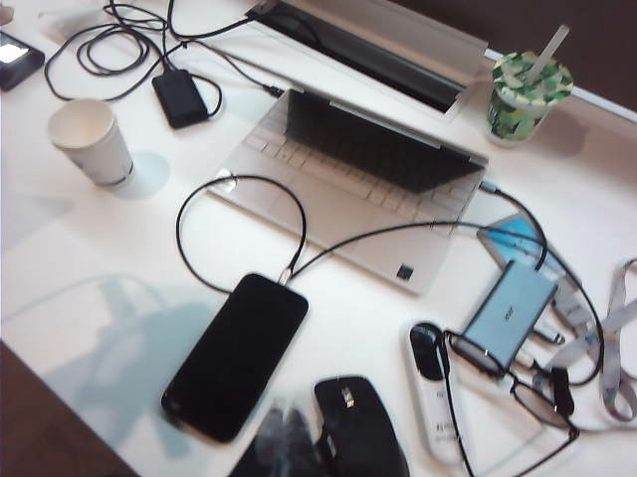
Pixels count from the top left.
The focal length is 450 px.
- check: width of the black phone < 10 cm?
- Yep.
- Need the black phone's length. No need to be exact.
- around 16 cm
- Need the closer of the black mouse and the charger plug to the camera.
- The nearer one is the black mouse.
